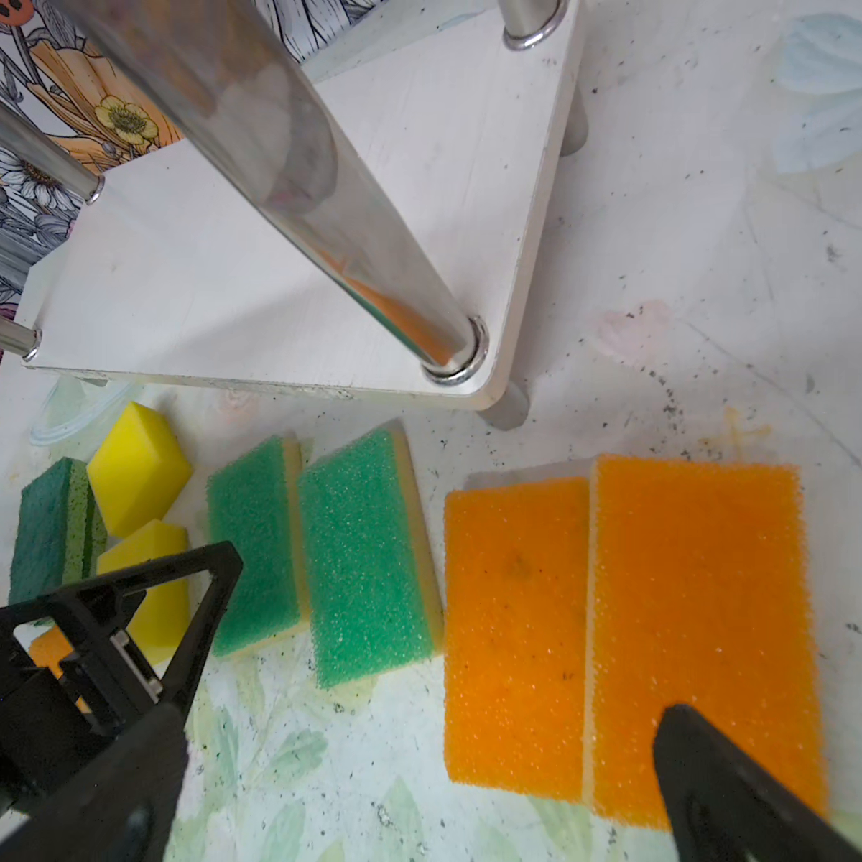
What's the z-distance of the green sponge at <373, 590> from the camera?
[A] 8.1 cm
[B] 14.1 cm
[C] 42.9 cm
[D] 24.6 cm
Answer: D
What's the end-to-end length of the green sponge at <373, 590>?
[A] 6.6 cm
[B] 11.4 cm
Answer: B
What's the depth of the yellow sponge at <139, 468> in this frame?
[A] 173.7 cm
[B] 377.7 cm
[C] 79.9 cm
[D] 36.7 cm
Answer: D
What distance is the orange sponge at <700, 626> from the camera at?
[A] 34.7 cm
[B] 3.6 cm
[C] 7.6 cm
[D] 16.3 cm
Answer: D
